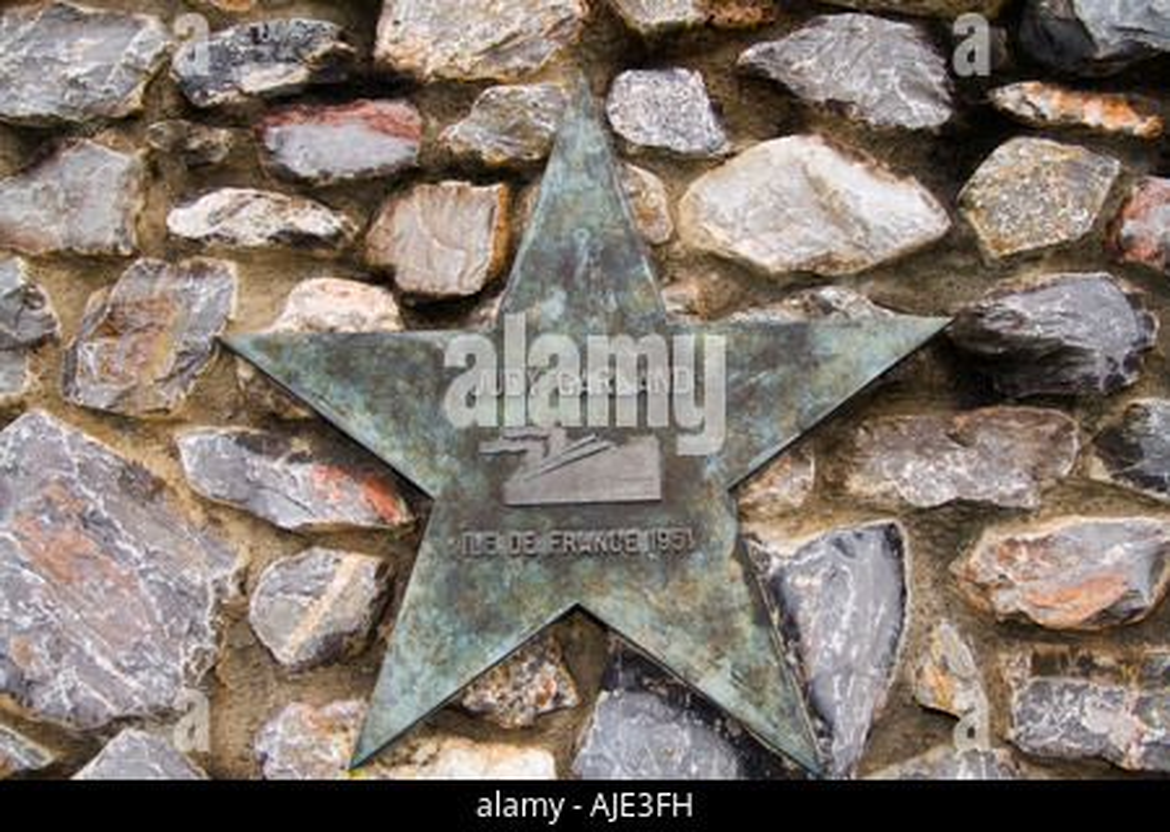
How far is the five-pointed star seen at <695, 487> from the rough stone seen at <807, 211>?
25.5 centimeters
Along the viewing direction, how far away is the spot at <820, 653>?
130.3 centimeters
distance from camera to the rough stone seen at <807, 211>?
136.4 centimeters
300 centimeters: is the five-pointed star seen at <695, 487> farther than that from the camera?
No
